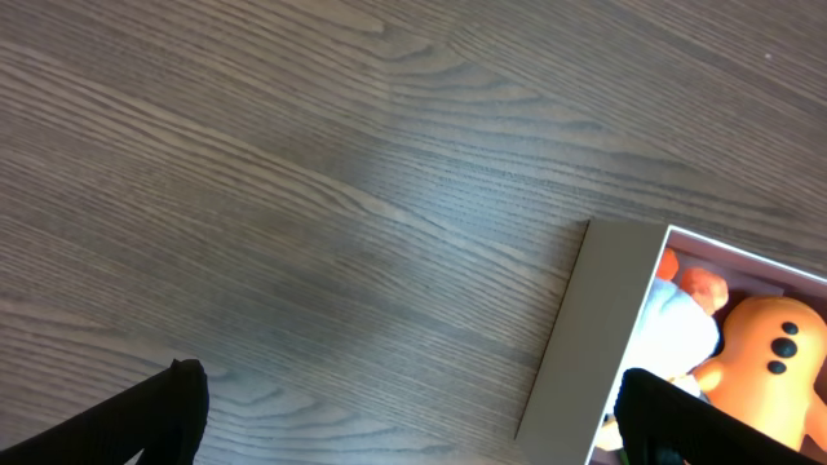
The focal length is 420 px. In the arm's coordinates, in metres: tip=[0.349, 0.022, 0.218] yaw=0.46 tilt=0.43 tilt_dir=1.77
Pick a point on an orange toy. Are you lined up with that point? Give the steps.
Orange toy: at (756, 380)
Going straight down, the gripper lands at: (378, 266)
Offset right in the picture ≈ 0.271 m
Offset up in the picture ≈ -0.076 m
Picture right, in the arm's axes = (cos(yaw), sin(yaw)) = (cos(0.46), sin(0.46)) = (0.896, 0.444)
Picture up, in the arm's axes = (-sin(yaw), cos(yaw)) = (-0.444, 0.896)
Move = offset right × picture right + offset up × picture up = 0.271 × (0.896, 0.444) + (-0.076) × (-0.444, 0.896) = (0.277, 0.052) m
New position = tip + move = (0.349, 0.022) + (0.277, 0.052) = (0.626, 0.074) m
Length of the move = √(0.277² + 0.052²) = 0.282 m
Lined up (within 0.02 m)? 0.282 ≥ 0.02, so no
